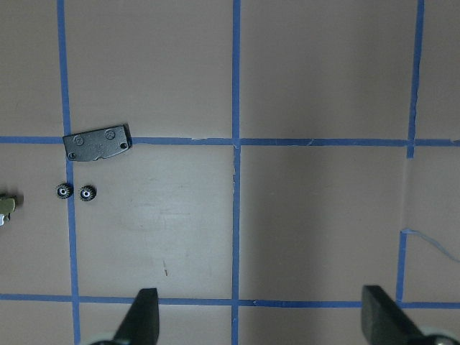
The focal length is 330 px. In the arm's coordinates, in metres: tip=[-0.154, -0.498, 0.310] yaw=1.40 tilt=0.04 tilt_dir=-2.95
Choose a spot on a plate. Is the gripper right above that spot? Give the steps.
Plate: pixel (98, 144)
Spot straight below the gripper: (245, 197)
Error right in the picture ≈ -0.202 m
Error up in the picture ≈ 0.080 m
Picture right, in the arm's axes = (cos(yaw), sin(yaw)) = (cos(1.40), sin(1.40)) = (0.170, 0.985)
Picture up, in the arm's axes = (-sin(yaw), cos(yaw)) = (-0.985, 0.170)
Move = error right · picture right + error up · picture up = -0.202 · (0.170, 0.985) + 0.080 · (-0.985, 0.170) = (-0.113, -0.185) m
Target = tip + move = (-0.154, -0.498) + (-0.113, -0.185) = (-0.267, -0.683) m
Length of the move = √((-0.113)² + (-0.185)²) = 0.217 m
Lined up (within 0.02 m)? 0.217 ≥ 0.02, so no
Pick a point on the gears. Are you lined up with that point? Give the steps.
Gears: pixel (64, 190)
Spot straight below the gripper: (245, 197)
Error right in the picture ≈ -0.259 m
Error up in the picture ≈ 0.014 m
Picture right, in the arm's axes = (cos(yaw), sin(yaw)) = (cos(1.40), sin(1.40)) = (0.170, 0.985)
Picture up, in the arm's axes = (-sin(yaw), cos(yaw)) = (-0.985, 0.170)
Move = error right · picture right + error up · picture up = -0.259 · (0.170, 0.985) + 0.014 · (-0.985, 0.170) = (-0.058, -0.253) m
Target = tip + move = (-0.154, -0.498) + (-0.058, -0.253) = (-0.212, -0.751) m
Length of the move = √((-0.058)² + (-0.253)²) = 0.260 m
Lined up (within 0.02 m)? 0.260 ≥ 0.02, so no
